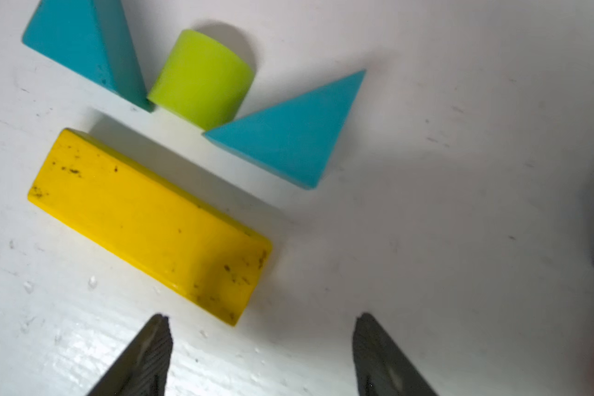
Q: Estimate how much forward motion is left before the fingertips draw even with the yellow bar located at 152,224. Roughly is fine. Spell it out.
A: Twenty-eight millimetres.
Q: In the wrist view, how should the gripper be shifted to sit in line with the yellow bar located at 152,224? Roughly is fine. Spell it out.
A: Left forty-one millimetres, then up fifteen millimetres.
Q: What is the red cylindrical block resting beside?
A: The cylindrical block is lime green, not red; it rests beside blue blocks.
Q: Where does the lime-green block located at 203,77 sit relative to the end effector, in its frame, along all three axes? Roughly is fine. Spell it out.
A: Left twenty-three millimetres, then up sixty millimetres, then forward fifty-three millimetres.
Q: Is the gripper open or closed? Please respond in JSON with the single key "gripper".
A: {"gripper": "open"}
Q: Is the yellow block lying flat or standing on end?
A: Lying flat.
